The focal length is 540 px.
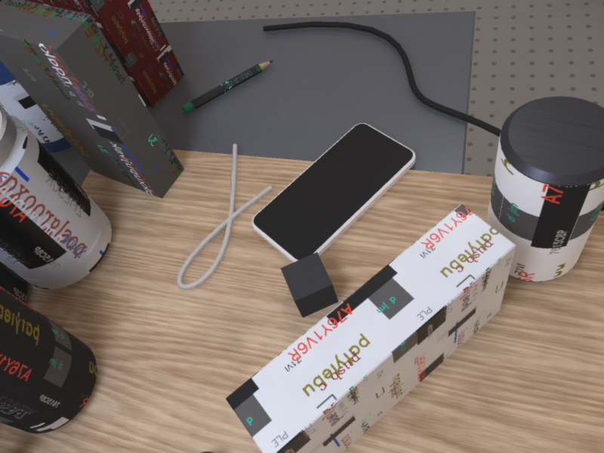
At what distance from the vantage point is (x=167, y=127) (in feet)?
1.80

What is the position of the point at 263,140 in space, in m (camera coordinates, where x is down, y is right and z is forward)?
(-0.082, -0.036, 0.514)

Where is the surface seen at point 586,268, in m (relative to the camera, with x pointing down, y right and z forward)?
(0.030, 0.202, 0.382)

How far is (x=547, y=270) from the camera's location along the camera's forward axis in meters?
0.36

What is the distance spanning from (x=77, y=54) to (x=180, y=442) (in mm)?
277

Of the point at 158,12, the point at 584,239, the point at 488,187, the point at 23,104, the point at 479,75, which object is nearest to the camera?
the point at 584,239

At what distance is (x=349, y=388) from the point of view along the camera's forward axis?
27.8 centimetres

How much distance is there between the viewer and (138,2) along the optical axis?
0.51 meters

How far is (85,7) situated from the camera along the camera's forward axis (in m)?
0.48

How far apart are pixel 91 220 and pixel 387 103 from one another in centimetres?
28.6

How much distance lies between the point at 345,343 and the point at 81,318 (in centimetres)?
25.7

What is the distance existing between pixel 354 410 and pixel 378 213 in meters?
0.18

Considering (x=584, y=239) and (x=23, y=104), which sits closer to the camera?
(x=584, y=239)

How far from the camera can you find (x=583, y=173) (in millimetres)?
284

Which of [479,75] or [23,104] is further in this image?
[479,75]

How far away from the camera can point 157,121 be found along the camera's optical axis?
558 millimetres

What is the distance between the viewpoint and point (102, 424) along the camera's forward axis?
0.39 m

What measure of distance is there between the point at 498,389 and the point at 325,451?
4.76 inches

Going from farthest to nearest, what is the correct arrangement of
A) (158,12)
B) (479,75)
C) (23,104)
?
(158,12) → (479,75) → (23,104)

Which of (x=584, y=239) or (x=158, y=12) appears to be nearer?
(x=584, y=239)

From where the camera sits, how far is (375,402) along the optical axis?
0.32 meters

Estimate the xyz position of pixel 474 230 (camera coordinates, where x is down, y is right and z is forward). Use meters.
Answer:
(0.002, 0.100, 0.312)

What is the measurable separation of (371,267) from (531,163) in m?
0.16
